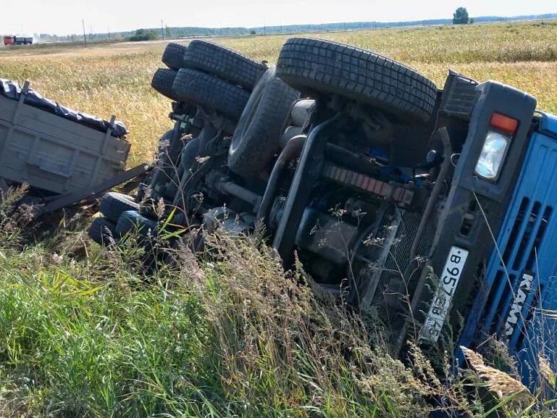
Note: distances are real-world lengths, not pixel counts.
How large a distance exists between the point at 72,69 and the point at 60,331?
31.7 metres

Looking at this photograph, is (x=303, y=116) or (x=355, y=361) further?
(x=303, y=116)

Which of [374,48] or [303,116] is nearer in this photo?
[303,116]

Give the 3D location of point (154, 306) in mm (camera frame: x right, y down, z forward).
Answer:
(-739, 589, 5034)

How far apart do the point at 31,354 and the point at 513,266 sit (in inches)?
108

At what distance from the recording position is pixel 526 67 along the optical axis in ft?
89.4

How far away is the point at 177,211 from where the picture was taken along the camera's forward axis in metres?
6.99

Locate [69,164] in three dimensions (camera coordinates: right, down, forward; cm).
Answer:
(-221, -47, 901)

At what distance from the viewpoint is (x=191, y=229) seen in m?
5.97

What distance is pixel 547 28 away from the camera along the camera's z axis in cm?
6676

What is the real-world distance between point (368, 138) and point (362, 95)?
1.72ft

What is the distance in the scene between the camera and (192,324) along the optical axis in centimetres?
448

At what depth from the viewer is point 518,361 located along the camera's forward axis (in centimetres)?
403

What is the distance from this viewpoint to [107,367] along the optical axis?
4394mm

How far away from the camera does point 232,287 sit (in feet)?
13.4

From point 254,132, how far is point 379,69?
1.63 meters

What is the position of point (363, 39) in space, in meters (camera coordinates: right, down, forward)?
(6.82, -13.55, 66.56)

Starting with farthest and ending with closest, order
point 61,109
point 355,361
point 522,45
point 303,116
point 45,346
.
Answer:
point 522,45 → point 61,109 → point 303,116 → point 45,346 → point 355,361

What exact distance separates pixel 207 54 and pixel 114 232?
190cm

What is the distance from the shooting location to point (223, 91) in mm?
7485

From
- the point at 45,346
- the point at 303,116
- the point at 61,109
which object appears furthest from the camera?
the point at 61,109

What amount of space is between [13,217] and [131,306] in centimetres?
238

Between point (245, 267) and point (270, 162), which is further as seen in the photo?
point (270, 162)
